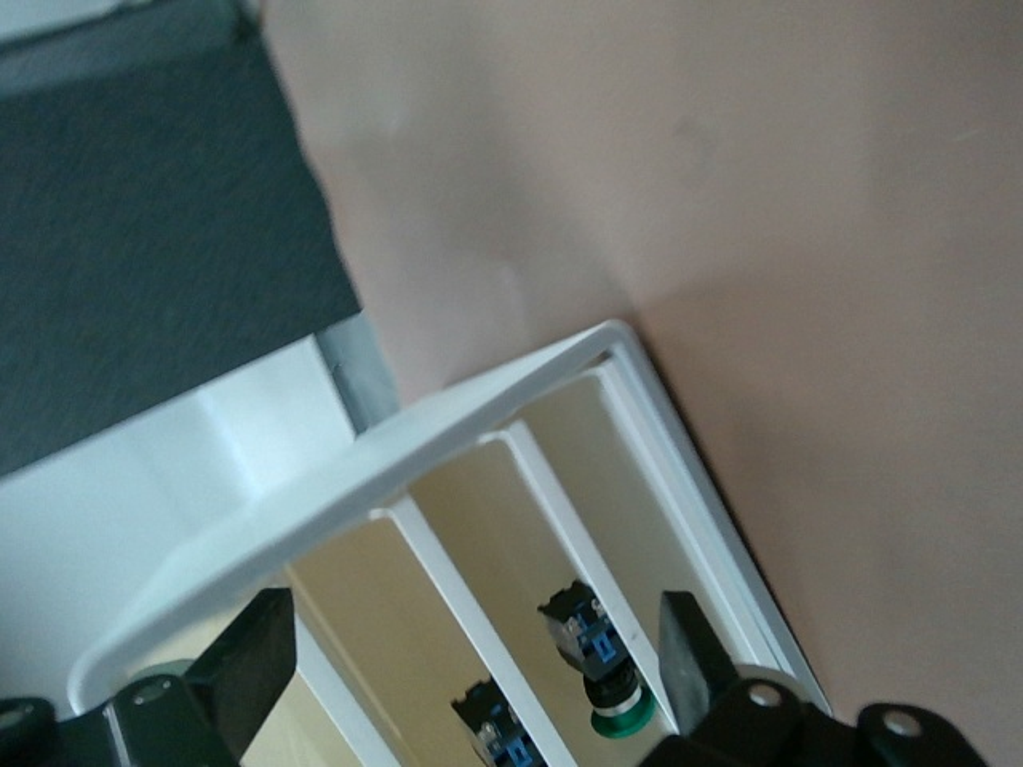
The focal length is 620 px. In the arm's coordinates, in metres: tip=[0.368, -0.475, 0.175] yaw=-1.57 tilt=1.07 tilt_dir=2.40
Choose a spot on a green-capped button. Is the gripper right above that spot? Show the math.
Green-capped button: at (616, 721)
Going straight down, the gripper lands at: (844, 337)
Gap right in the image ≈ 0.011 m (measured in the arm's xy plane; from this camera angle, the point appears left of the landing spot)
Gap up in the image ≈ -0.208 m
Image right, in the arm's axes = (cos(yaw), sin(yaw)) = (cos(-1.57), sin(-1.57)) = (0.001, -1.000)
Image up, in the arm's axes = (-sin(yaw), cos(yaw)) = (1.000, 0.001)
Move = gap right × image right + gap up × image up = 0.011 × (0.001, -1.000) + (-0.208) × (1.000, 0.001) = (-0.208, -0.011) m
New position = tip + move = (0.368, -0.475) + (-0.208, -0.011) = (0.160, -0.486) m
Distance to move = √((-0.208)² + (-0.011)²) = 0.208 m
Lined up (within 0.02 m)? 0.208 ≥ 0.02, so no
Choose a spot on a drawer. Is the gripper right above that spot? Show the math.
Drawer: at (464, 593)
Going straight down, the gripper lands at: (844, 337)
Gap right in the image ≈ -0.059 m
Gap up in the image ≈ -0.110 m
Image right, in the arm's axes = (cos(yaw), sin(yaw)) = (cos(-1.57), sin(-1.57)) = (0.001, -1.000)
Image up, in the arm's axes = (-sin(yaw), cos(yaw)) = (1.000, 0.001)
Move = gap right × image right + gap up × image up = -0.059 × (0.001, -1.000) + (-0.110) × (1.000, 0.001) = (-0.110, 0.059) m
New position = tip + move = (0.368, -0.475) + (-0.110, 0.059) = (0.258, -0.416) m
Distance to move = √((-0.110)² + 0.059²) = 0.125 m
Lined up (within 0.02 m)? 0.125 ≥ 0.02, so no
